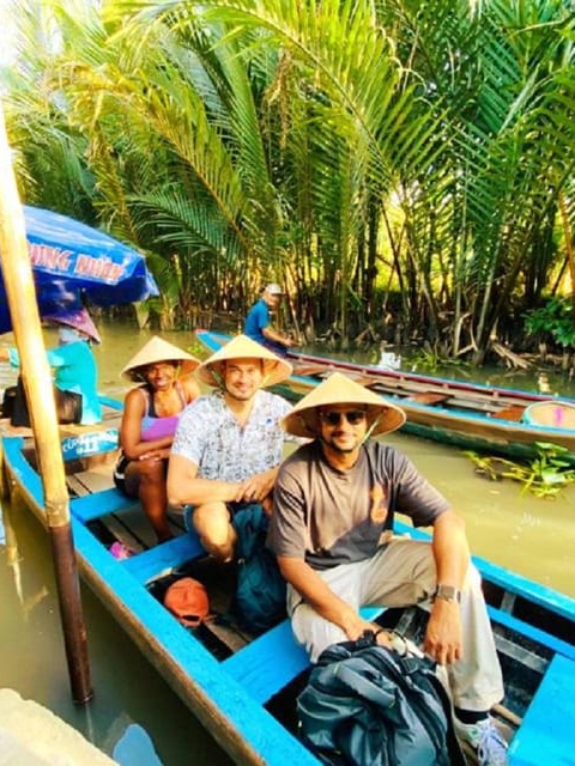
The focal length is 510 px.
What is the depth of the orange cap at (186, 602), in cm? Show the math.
Edges: (188, 576), (188, 627)
True span ~ 22.9 cm
Span in pixels = 627 - 576 = 51 px
Distance from the camera = focal length * true span / span in pixels = 510 * 22.9 / 51 = 229.0 cm
